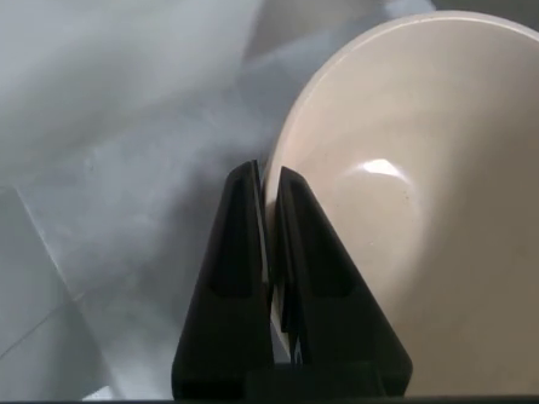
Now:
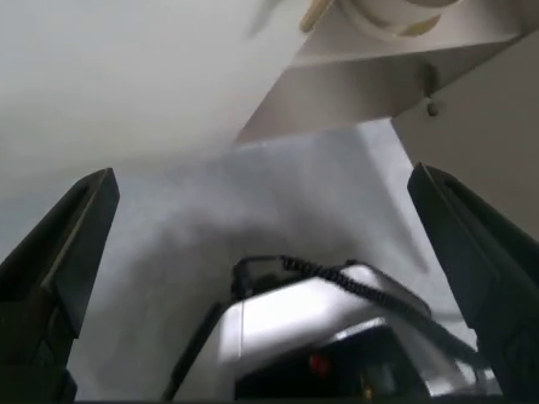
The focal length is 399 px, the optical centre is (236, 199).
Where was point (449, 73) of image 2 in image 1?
out of view
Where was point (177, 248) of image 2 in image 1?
[211, 184]
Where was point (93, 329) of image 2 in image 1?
[151, 277]
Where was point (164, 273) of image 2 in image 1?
[204, 212]
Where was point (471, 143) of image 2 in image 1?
out of view
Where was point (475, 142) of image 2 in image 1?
out of view
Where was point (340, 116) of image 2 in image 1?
[356, 3]
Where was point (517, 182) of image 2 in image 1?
out of view
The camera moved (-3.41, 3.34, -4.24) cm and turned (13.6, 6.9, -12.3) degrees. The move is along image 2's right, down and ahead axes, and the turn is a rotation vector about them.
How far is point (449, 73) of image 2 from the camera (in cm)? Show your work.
Same point in image 1: out of view, so can't triangulate
Depth by eye ≈ 52.1 cm
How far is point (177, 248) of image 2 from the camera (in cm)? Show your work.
Same point in image 1: (211, 184)
Lens distortion: small
Without the rotation = (211, 184) rotated by (-13.6, -6.9, 12.3) degrees = (155, 269)
Disparity in x = 155 - 177 = -22 px
Pixels from centre = 155 - 236 = -81 px
Depth = (focal length · move right - pixels from centre · move ahead) / disparity = (399 · (-3.41) - (-81) · (-4.24)) / (-22) = (-1360.59 - 343.44) / (-22) = -1704.03 / (-22) = 77.5 cm
